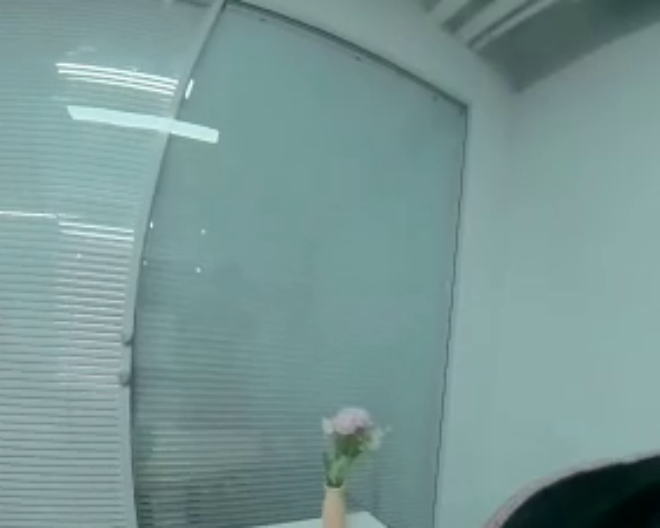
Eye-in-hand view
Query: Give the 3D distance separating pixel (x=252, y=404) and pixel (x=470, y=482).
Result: 96.8 cm
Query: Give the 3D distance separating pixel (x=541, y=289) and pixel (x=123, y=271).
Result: 147.5 cm
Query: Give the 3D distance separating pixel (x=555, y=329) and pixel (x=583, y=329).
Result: 12.2 cm
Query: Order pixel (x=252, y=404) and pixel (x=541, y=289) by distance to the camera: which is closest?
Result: pixel (x=252, y=404)
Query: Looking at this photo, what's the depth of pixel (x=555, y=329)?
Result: 115.2 cm
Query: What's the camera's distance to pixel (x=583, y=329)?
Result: 104.3 cm
